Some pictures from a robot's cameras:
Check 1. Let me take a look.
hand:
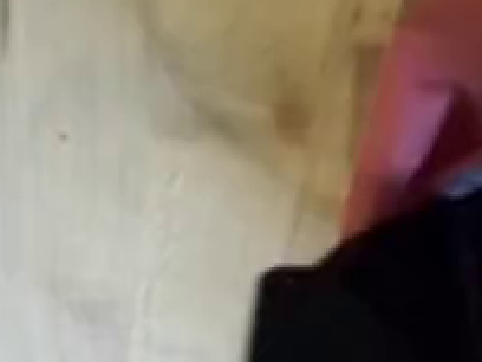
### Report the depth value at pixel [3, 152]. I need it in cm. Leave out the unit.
27.7

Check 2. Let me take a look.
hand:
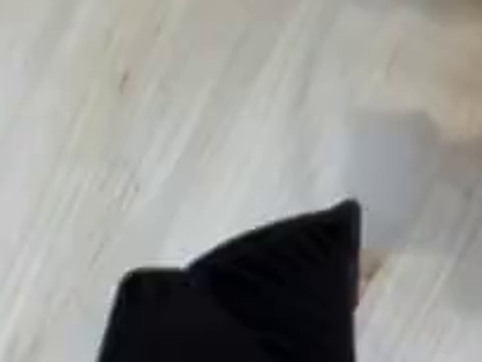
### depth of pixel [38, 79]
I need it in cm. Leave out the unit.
42.8

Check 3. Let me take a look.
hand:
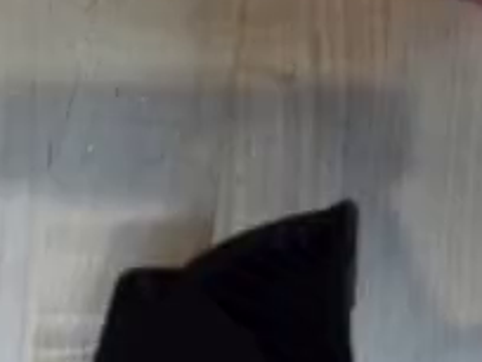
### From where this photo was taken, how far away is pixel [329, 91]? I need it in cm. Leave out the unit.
26.0

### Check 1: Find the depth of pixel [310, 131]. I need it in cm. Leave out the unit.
24.3

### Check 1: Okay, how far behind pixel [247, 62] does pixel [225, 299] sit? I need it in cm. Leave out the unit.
3.6

